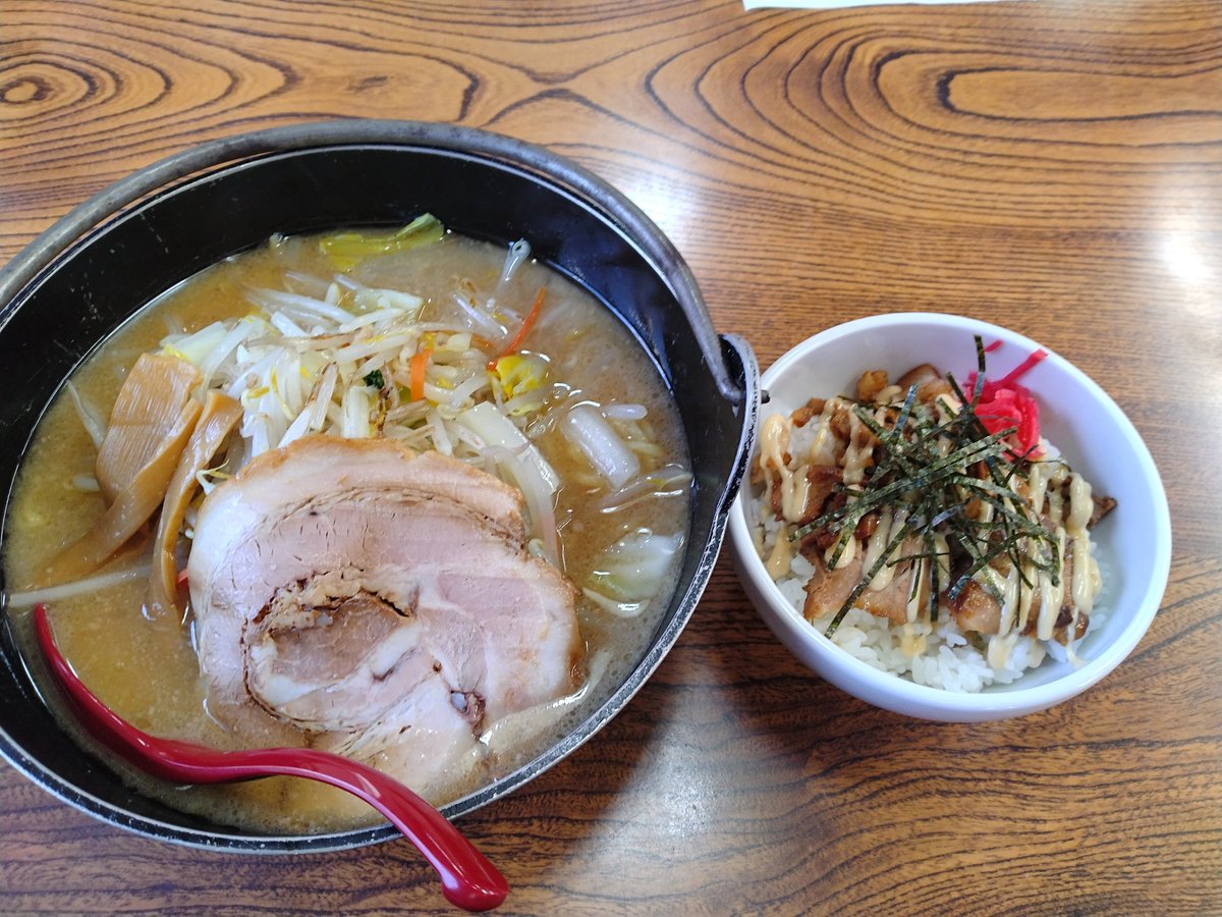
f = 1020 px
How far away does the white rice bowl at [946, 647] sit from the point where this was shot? 10.7 in
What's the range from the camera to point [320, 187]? 12.0 in
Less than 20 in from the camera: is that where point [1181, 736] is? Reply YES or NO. YES
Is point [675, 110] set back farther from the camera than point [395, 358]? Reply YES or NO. YES
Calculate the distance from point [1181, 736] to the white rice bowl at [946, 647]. 2.9 in
